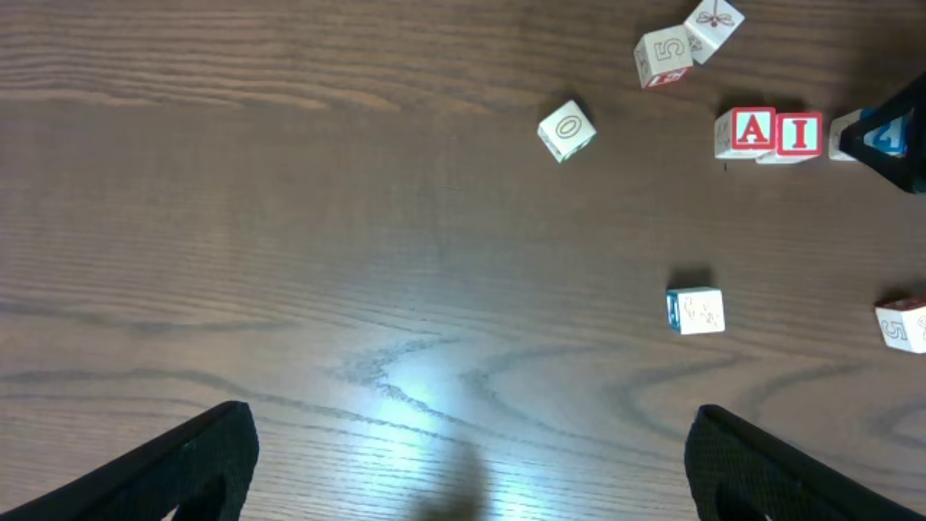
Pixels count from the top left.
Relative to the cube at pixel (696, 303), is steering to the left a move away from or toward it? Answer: away from
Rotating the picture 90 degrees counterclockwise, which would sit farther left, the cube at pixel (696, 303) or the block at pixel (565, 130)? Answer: the block
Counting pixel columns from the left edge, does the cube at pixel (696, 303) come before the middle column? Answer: no
